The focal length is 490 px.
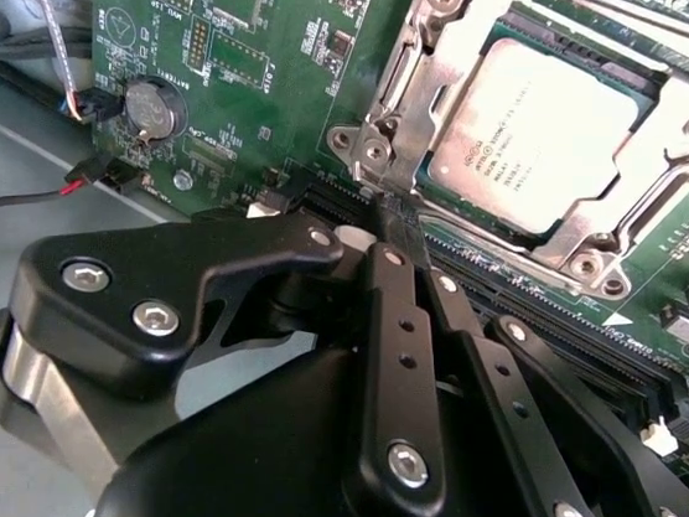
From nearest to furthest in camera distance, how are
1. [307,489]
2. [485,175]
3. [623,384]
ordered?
[307,489], [485,175], [623,384]

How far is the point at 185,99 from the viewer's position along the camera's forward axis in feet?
0.553

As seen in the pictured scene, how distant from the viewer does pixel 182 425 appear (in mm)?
64

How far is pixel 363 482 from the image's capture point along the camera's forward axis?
6.0 centimetres

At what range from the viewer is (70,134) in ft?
0.682

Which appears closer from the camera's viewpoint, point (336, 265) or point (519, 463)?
point (519, 463)

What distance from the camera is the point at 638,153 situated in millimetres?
118

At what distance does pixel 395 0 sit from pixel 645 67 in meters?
0.063

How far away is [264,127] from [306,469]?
12.3 cm

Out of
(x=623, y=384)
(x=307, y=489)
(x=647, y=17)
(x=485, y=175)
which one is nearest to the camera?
(x=307, y=489)

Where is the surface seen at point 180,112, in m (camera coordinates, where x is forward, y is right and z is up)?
(0.169, -0.057, 0.051)

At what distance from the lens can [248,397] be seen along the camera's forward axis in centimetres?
7.1

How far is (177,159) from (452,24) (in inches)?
4.45

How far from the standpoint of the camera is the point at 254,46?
14.9 cm

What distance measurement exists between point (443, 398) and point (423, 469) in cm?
2.7

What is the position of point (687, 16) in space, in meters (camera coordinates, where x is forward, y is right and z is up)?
(0.105, 0.075, 0.053)

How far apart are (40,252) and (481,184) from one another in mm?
106

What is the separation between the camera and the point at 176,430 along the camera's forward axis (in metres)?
0.063

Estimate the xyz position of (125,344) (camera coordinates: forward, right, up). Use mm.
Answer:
(67, -30, -12)

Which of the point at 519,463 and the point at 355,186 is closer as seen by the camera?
the point at 519,463

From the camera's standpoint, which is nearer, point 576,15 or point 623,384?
point 576,15

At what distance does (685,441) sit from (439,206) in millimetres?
120

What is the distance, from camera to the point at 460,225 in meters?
0.151
